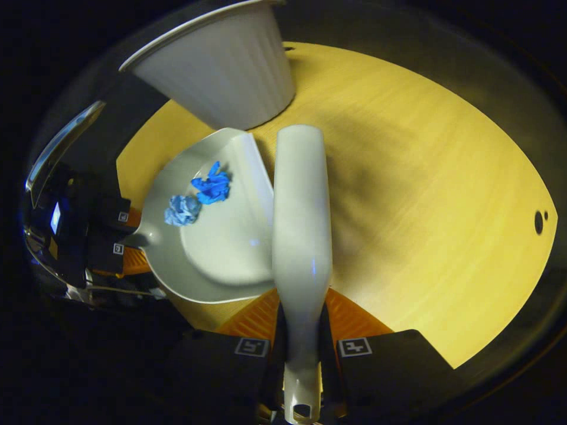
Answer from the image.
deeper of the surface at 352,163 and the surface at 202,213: surface at 202,213
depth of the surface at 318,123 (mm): 199
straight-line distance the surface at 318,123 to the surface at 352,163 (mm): 70
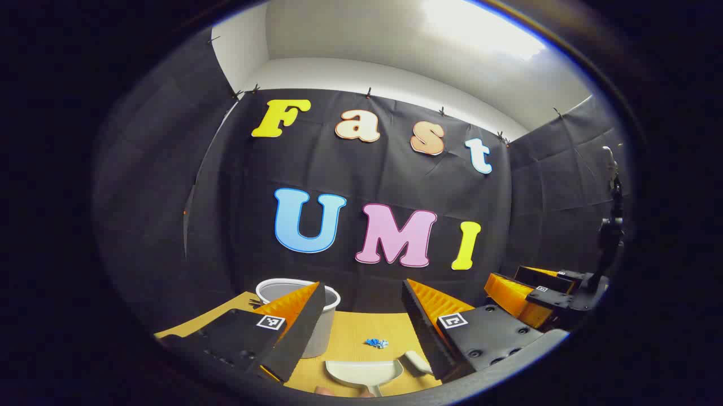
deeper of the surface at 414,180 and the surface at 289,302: surface at 414,180
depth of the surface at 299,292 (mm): 110
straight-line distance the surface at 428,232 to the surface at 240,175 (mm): 965
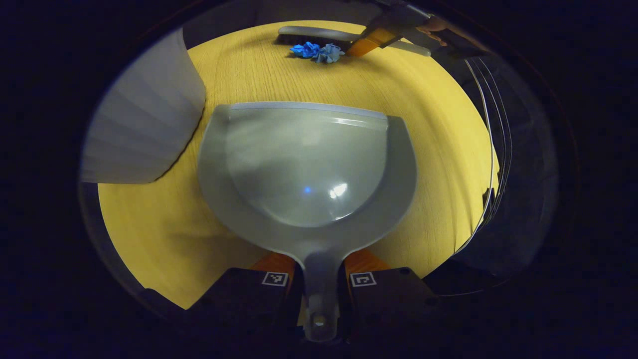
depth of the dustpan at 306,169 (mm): 133
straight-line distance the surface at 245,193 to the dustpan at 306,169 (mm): 57
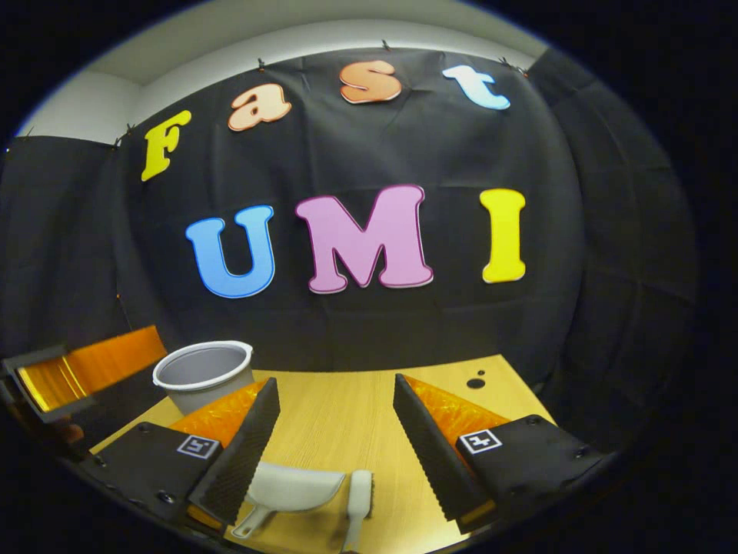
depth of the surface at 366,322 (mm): 552
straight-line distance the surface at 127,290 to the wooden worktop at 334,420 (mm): 740
